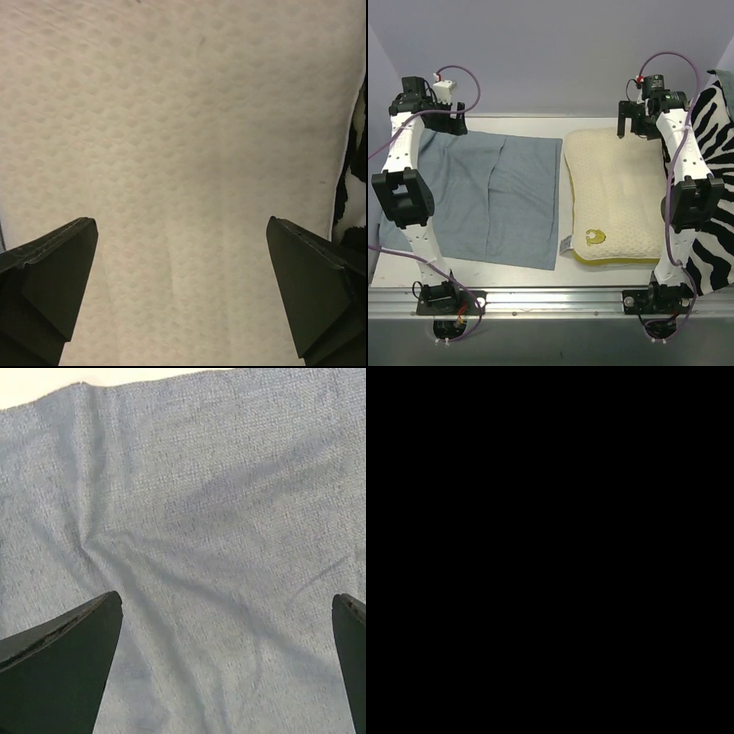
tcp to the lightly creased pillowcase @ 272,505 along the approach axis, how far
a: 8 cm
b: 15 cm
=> b
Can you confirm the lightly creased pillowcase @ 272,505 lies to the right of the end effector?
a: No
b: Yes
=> b
